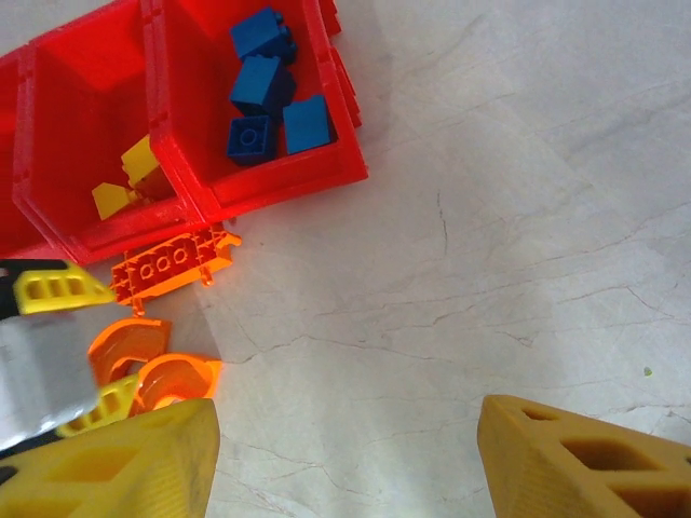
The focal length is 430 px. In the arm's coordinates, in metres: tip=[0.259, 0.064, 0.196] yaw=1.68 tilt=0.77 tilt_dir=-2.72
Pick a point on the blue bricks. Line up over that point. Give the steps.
Blue bricks: pixel (262, 86)
Spot straight below the gripper: (430, 389)
Offset right in the image ≈ -0.103 m
Offset up in the image ≈ 0.215 m
Image right, in the arm's axes = (cos(yaw), sin(yaw)) = (cos(1.68), sin(1.68)) = (-0.109, 0.994)
Image up, in the arm's axes = (-sin(yaw), cos(yaw)) = (-0.994, -0.109)
Move = offset right × image right + offset up × image up = -0.103 × (-0.109, 0.994) + 0.215 × (-0.994, -0.109) = (-0.202, -0.126) m
Goal = tip + move = (0.259, 0.064) + (-0.202, -0.126) = (0.057, -0.062) m
Distance to move = √((-0.202)² + (-0.126)²) = 0.238 m
Lined up before moving (within 0.02 m)? 0.238 ≥ 0.02, so no
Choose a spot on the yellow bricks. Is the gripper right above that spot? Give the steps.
Yellow bricks: pixel (112, 199)
Spot straight below the gripper: (430, 389)
Offset right in the image ≈ -0.236 m
Offset up in the image ≈ 0.146 m
Image right, in the arm's axes = (cos(yaw), sin(yaw)) = (cos(1.68), sin(1.68)) = (-0.109, 0.994)
Image up, in the arm's axes = (-sin(yaw), cos(yaw)) = (-0.994, -0.109)
Move = offset right × image right + offset up × image up = -0.236 × (-0.109, 0.994) + 0.146 × (-0.994, -0.109) = (-0.119, -0.250) m
Goal = tip + move = (0.259, 0.064) + (-0.119, -0.250) = (0.140, -0.186) m
Distance to move = √((-0.119)² + (-0.250)²) = 0.277 m
Lined up (within 0.02 m)? 0.277 ≥ 0.02, so no
